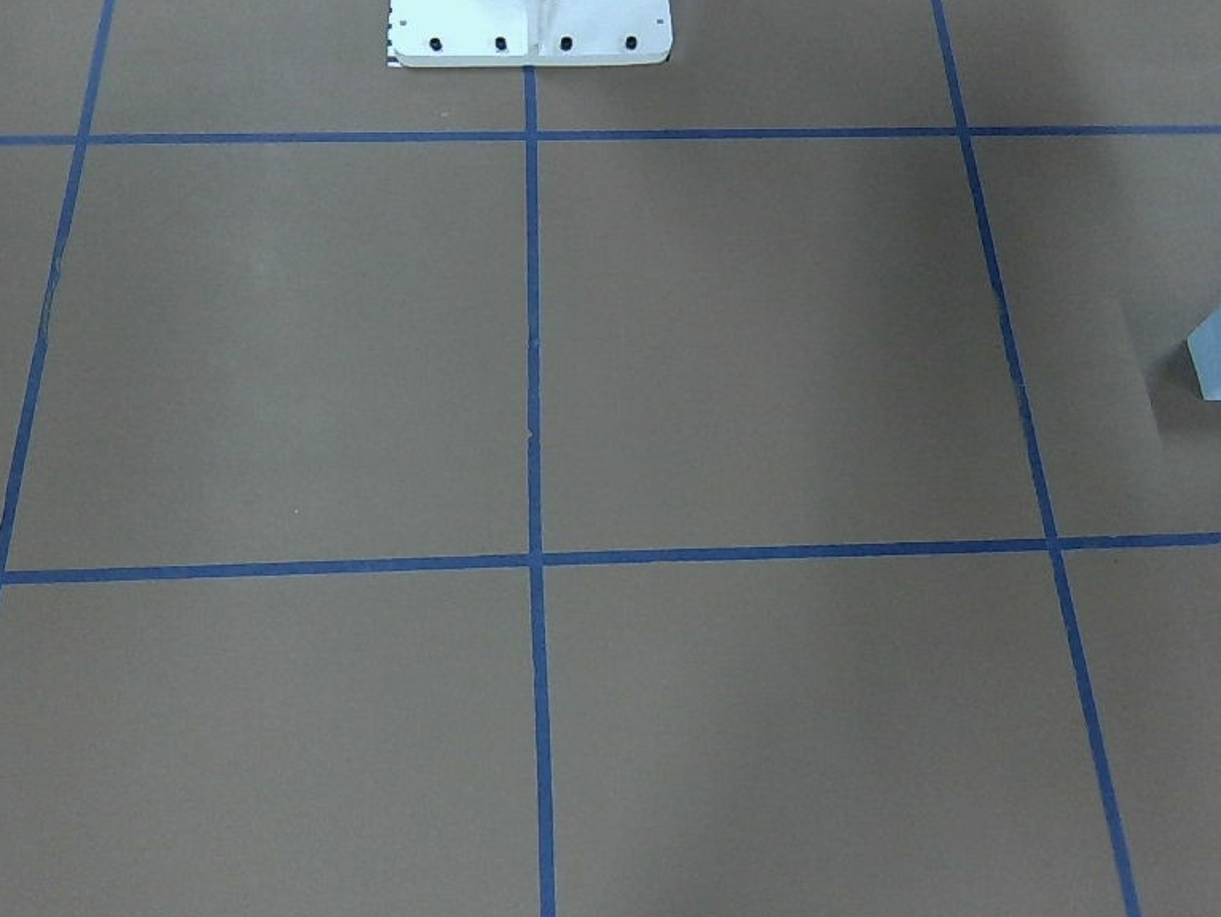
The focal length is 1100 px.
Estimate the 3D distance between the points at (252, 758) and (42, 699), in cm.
15.7
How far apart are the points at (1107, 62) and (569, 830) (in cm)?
86.5
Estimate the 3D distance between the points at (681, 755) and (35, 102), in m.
0.792
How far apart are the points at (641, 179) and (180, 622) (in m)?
0.529
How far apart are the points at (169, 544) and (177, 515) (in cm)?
2.4
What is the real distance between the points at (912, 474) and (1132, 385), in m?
0.211
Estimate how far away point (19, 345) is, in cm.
88.6
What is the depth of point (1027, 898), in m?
0.748
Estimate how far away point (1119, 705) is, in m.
0.807
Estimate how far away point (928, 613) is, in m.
0.830
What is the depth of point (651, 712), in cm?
78.6
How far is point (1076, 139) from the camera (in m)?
1.024
